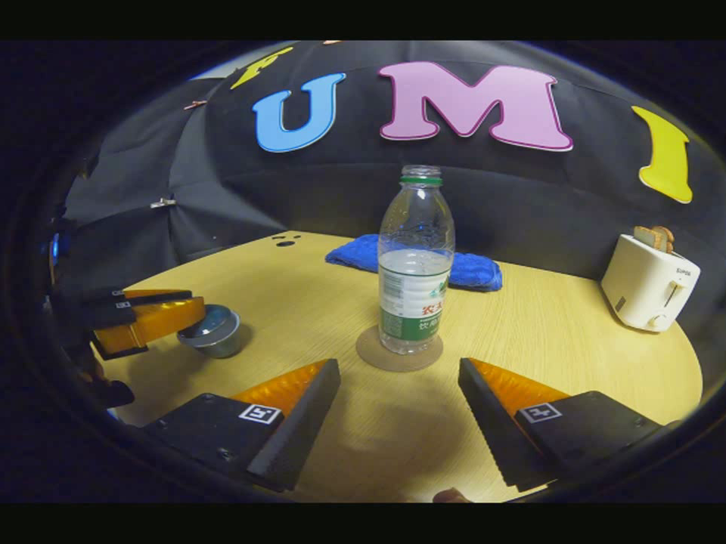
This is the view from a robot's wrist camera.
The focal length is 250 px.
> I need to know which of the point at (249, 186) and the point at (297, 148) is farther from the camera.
the point at (249, 186)
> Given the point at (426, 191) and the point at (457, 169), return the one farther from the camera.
the point at (457, 169)
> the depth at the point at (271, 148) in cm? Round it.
58 cm
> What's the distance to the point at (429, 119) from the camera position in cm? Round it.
39 cm
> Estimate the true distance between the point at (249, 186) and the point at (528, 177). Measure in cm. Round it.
76 cm
